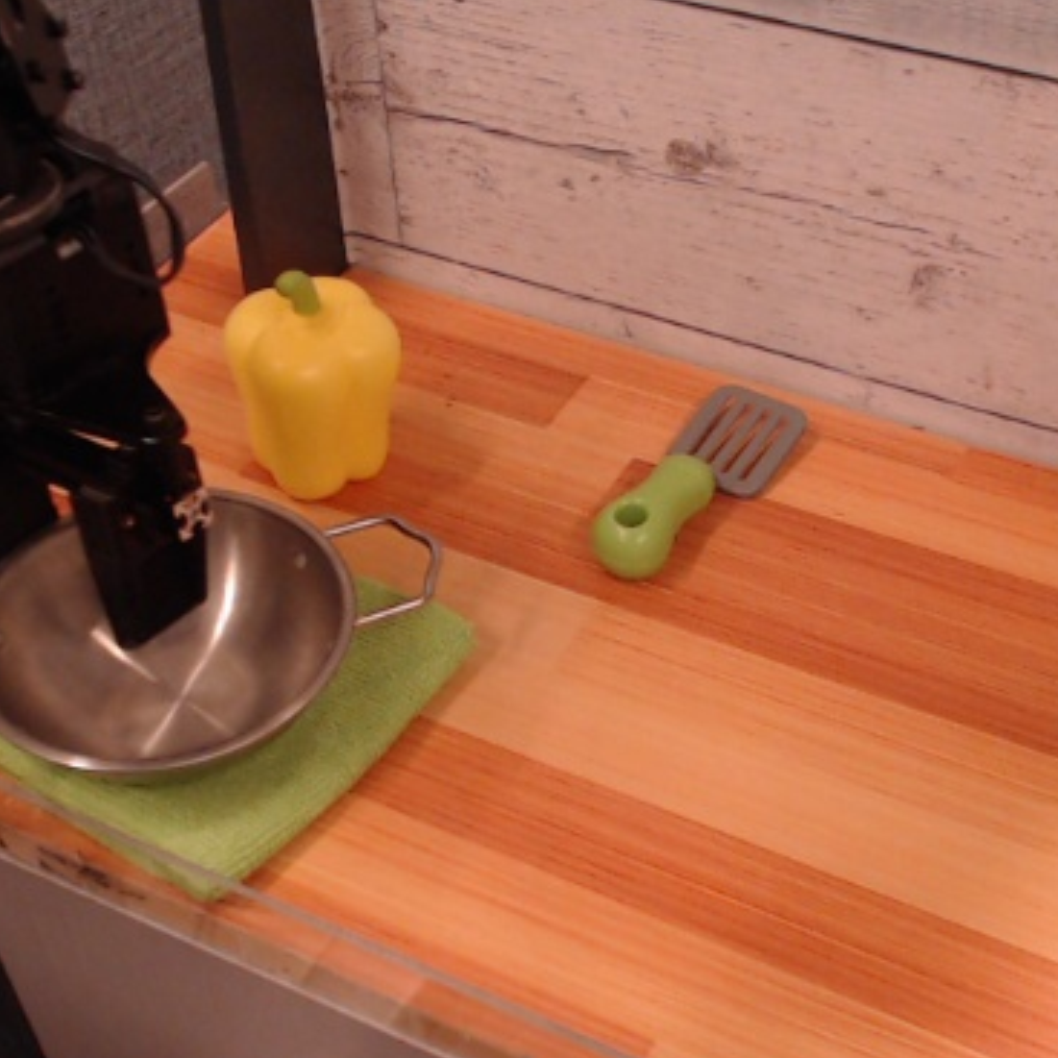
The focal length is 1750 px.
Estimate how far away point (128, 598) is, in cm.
42.0
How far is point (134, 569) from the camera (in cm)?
41.3
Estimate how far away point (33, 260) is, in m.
0.39
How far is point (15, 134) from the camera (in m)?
0.38
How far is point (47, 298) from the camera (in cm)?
40.0
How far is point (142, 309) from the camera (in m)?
0.42
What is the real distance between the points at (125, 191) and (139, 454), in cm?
6.2
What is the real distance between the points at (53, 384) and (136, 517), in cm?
3.7
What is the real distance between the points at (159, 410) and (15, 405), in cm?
3.6
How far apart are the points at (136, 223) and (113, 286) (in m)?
0.02
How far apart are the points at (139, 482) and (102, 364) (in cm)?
3.4
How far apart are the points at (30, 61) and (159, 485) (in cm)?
9.5
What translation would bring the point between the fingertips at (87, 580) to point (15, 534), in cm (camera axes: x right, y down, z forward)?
-2.2, -1.3, 1.1
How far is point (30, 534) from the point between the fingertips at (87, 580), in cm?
2.8
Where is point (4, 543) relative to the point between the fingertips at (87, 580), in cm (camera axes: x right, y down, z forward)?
-2.5, -1.0, 0.8
